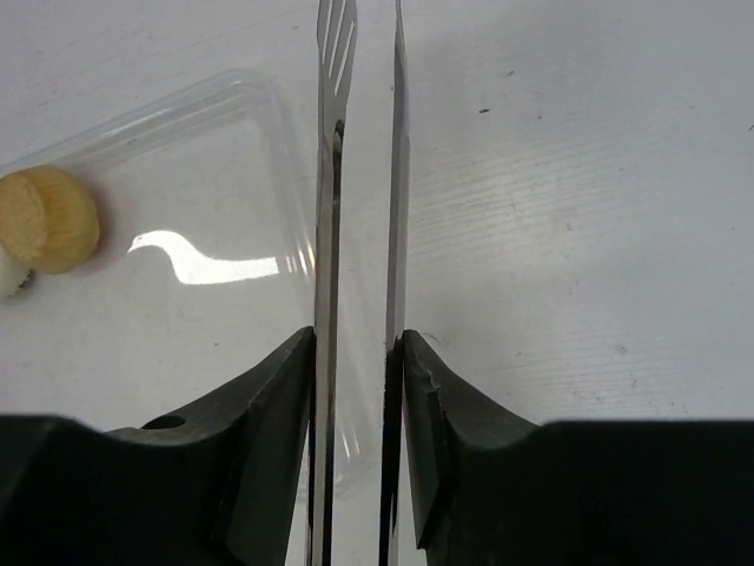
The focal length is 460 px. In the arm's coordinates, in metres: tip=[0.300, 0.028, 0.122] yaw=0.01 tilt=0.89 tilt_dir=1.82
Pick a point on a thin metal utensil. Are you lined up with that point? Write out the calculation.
Thin metal utensil: at (336, 22)
Going straight down, the gripper lands at: (421, 313)
Gap right in the picture: about -0.048 m
Gap up in the picture: about 0.160 m
Picture right, in the arm's axes = (cos(yaw), sin(yaw)) = (cos(0.01), sin(0.01)) = (1.000, 0.010)
Picture up, in the arm's axes = (-sin(yaw), cos(yaw)) = (-0.010, 1.000)
Move = gap right * picture right + gap up * picture up = -0.048 * (1.000, 0.010) + 0.160 * (-0.010, 1.000) = (-0.050, 0.160) m
Goal = tip + move = (0.300, 0.028) + (-0.050, 0.160) = (0.250, 0.188) m
Length of the move = sqrt((-0.050)^2 + 0.160^2) = 0.168 m
Lined up (within 0.02 m)? 0.168 >= 0.02, so no
